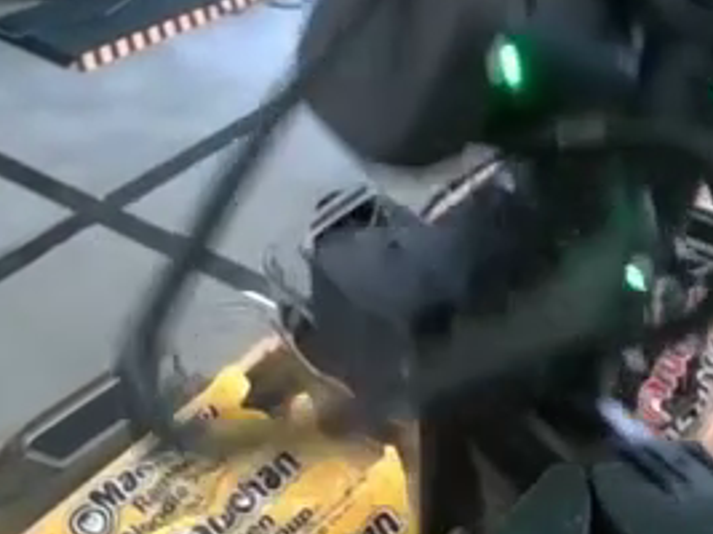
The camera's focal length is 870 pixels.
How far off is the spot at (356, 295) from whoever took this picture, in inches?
10.1 in.
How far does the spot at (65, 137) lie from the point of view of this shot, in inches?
87.6 in.
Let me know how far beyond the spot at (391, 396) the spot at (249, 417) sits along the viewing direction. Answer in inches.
8.2 in.
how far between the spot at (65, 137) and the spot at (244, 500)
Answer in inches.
77.7 in.
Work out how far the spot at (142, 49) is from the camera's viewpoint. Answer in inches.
102.1 in.
